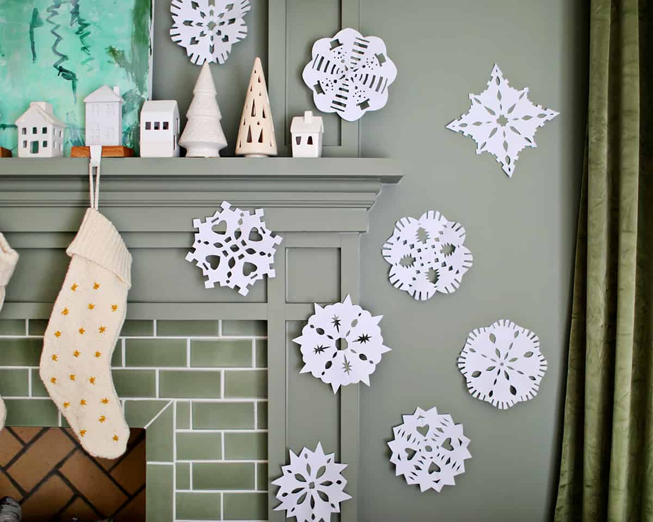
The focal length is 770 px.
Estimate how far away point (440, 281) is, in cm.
181.0
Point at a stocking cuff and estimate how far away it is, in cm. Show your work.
Location: (102, 245)
Edge pixels: (81, 222), (130, 286)
Apparent size = √((130 - 81)² + (286 - 222)²) = 81 px
Real size ≈ 17.4 cm
Distance = focal length × real size / apparent size = 770 × 17.4 / 81 = 165.4 cm
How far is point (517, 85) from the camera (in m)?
1.821
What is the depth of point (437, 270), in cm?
181.1
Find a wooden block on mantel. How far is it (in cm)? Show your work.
Location: (104, 152)
Edge pixels: (71, 152), (133, 151)
Apparent size = √((133 - 71)² + (152 - 151)²) = 62 px
Real size ≈ 13.7 cm
Distance = focal length × real size / apparent size = 770 × 13.7 / 62 = 170.1 cm
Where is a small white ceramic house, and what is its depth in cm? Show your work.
Location: (104, 117)
Edge pixels: (103, 144), (105, 85)
Apparent size = √((105 - 103)² + (144 - 85)²) = 59 px
Real size ≈ 13.1 cm
Distance = focal length × real size / apparent size = 770 × 13.1 / 59 = 171.0 cm
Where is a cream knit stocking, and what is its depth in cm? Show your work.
Location: (89, 337)
Edge pixels: (87, 451), (93, 208)
Apparent size = √((93 - 87)² + (451 - 208)²) = 243 px
Real size ≈ 52.6 cm
Distance = focal length × real size / apparent size = 770 × 52.6 / 243 = 166.7 cm
